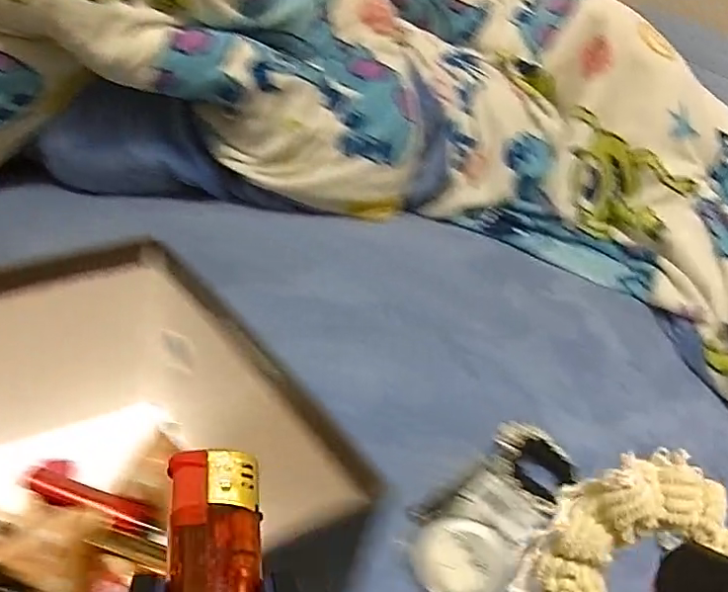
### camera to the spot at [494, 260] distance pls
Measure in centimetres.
68

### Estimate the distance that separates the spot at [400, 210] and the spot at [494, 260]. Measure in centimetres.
14

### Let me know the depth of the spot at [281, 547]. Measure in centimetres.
17

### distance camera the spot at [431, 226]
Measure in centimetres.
74

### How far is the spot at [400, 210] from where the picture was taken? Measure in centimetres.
76

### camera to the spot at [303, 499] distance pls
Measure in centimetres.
24

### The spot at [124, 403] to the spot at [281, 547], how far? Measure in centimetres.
23

